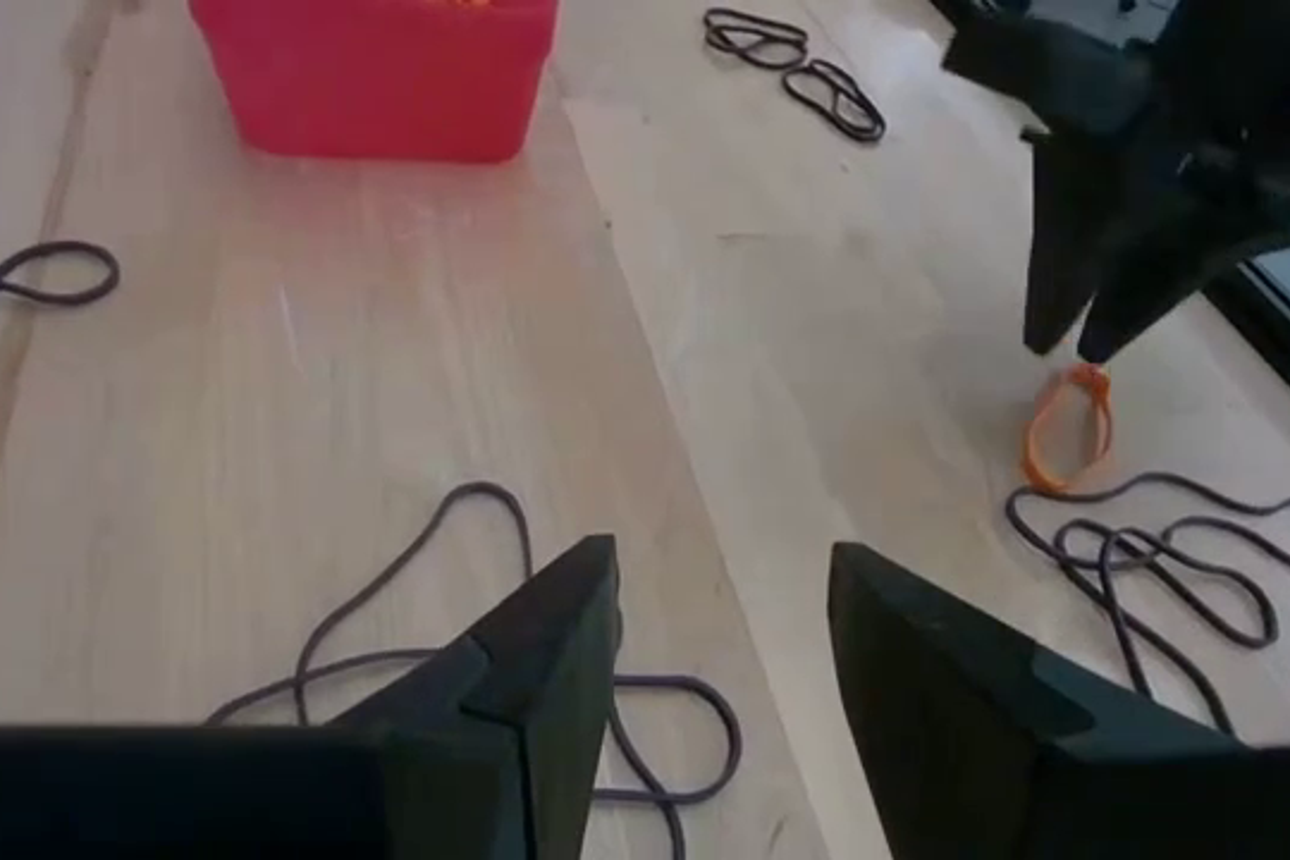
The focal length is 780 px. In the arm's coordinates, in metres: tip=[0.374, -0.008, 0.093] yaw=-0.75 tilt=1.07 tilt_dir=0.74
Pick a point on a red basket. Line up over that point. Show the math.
Red basket: pixel (361, 80)
Where the gripper would land: (637, 778)
Error right in the picture ≈ -0.114 m
Error up in the picture ≈ 0.221 m
Picture right, in the arm's axes = (cos(yaw), sin(yaw)) = (cos(-0.75), sin(-0.75)) = (0.732, -0.682)
Picture up, in the arm's axes = (-sin(yaw), cos(yaw)) = (0.682, 0.732)
Move = error right × picture right + error up × picture up = -0.114 × (0.732, -0.682) + 0.221 × (0.682, 0.732) = (0.067, 0.240) m
New position = tip + move = (0.374, -0.008) + (0.067, 0.240) = (0.441, 0.232) m
Distance to move = √(0.067² + 0.240²) = 0.249 m
Already lined up (within 0.02 m)? 0.249 ≥ 0.02, so no
